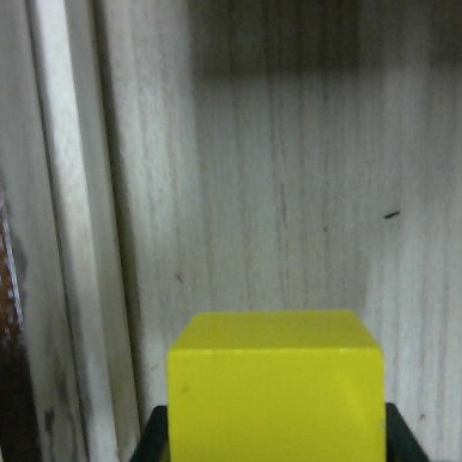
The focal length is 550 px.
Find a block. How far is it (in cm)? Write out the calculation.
Location: (277, 393)
Edges: (169, 417), (385, 414)
Apparent size = sqrt((385 - 169)^2 + (417 - 414)^2) = 216 px
True size: about 4.9 cm
Distance = focal length * true size / apparent size = 550 * 4.9 / 216 = 12.5 cm
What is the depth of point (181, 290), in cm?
18.8
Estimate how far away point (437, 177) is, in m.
0.18
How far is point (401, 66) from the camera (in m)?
0.18
